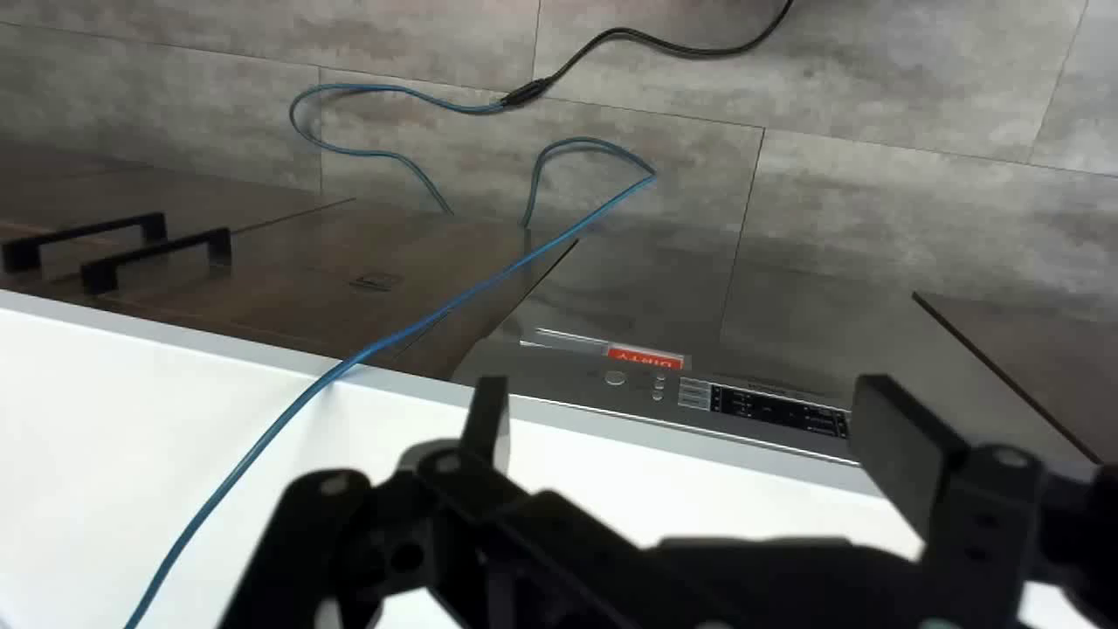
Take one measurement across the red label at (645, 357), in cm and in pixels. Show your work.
Real size ≈ 7.9 cm
Endpoints: (608, 351), (682, 364)
Size in pixels = sqrt((682 - 608)^2 + (364 - 351)^2) = 75 px
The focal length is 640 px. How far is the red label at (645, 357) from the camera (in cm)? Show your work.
Distance from the camera = focal length * real size / size in pixels = 640 * 7.9 / 75 = 67.4 cm
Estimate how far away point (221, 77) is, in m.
1.41
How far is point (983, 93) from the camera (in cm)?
110.3
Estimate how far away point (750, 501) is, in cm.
49.1
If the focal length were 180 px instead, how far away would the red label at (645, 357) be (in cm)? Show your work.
Distance from the camera = focal length * real size / size in pixels = 180 * 7.9 / 75 = 19.0 cm
